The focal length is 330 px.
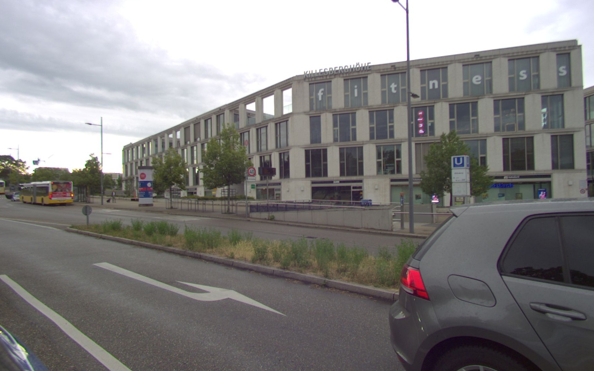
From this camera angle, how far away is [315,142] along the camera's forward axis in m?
40.5

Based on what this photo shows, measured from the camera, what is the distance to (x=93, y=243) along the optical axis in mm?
9901

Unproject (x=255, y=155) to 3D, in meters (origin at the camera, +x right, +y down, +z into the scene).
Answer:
(-5.89, -4.13, 46.66)

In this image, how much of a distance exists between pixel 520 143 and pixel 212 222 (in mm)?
32384

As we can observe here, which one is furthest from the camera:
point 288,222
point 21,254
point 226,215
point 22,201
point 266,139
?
point 22,201

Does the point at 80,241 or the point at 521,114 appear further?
the point at 521,114

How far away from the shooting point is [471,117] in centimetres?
3600

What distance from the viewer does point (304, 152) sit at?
40.7m

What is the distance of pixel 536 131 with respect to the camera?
112 ft

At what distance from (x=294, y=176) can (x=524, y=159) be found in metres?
24.1

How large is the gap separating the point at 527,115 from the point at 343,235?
30712mm

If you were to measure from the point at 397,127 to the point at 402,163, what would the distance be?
3974 mm

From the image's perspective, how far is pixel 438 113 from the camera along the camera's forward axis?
36581 mm

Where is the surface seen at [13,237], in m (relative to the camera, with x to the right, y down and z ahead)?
(-9.64, 1.72, 10.91)

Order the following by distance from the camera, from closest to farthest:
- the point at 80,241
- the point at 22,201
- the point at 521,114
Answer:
the point at 80,241 < the point at 521,114 < the point at 22,201

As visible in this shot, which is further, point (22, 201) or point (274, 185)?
point (22, 201)

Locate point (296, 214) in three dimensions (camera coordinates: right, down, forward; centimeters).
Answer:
(-4, 161, 1866)

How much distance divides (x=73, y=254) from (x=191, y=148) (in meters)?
57.2

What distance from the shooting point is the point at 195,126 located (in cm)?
6109

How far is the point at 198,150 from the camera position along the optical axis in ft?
196

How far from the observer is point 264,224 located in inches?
748

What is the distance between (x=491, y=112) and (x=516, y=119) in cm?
1069

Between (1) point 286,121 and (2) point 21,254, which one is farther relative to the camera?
(1) point 286,121
